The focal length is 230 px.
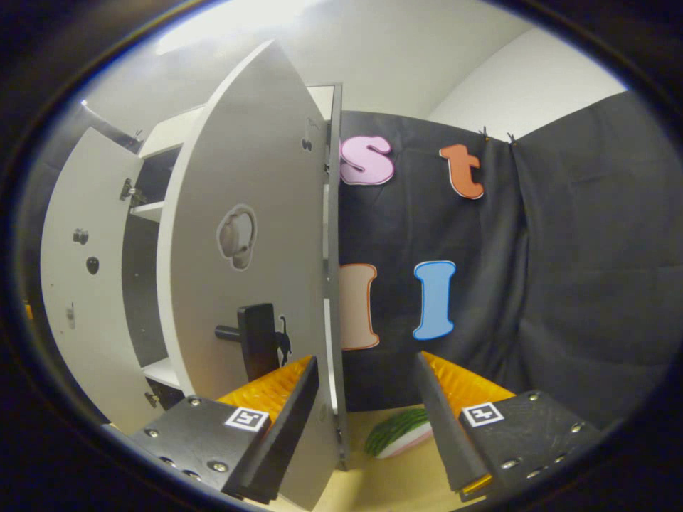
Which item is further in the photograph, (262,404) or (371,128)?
(371,128)

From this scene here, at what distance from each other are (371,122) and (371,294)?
0.735 m

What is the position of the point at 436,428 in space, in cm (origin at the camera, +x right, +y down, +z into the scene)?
(4.3, 9.4, 7.1)

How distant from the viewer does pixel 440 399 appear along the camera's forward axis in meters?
0.080

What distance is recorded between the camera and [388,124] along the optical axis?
754 mm

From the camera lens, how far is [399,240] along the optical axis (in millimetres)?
697

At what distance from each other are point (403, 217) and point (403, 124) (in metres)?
0.472

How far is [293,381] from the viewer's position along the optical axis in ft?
0.359

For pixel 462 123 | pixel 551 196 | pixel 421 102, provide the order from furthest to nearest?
pixel 421 102 → pixel 462 123 → pixel 551 196

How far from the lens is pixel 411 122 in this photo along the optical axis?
768 mm

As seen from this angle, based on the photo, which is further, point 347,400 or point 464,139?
point 464,139

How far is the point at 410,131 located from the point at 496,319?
0.909 m

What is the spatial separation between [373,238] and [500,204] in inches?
22.20

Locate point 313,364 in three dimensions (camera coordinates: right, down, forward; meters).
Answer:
(-0.020, 0.083, 0.137)

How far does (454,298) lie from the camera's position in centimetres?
69.2

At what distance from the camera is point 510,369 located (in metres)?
0.668

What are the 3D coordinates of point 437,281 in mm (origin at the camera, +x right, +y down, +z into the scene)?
(315, 94, 693)

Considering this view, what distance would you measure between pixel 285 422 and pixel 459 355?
828 millimetres

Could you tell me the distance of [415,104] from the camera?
1875 mm

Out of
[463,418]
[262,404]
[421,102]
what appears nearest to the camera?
[463,418]

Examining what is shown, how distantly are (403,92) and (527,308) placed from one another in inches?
93.44

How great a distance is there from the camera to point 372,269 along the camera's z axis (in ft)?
2.253
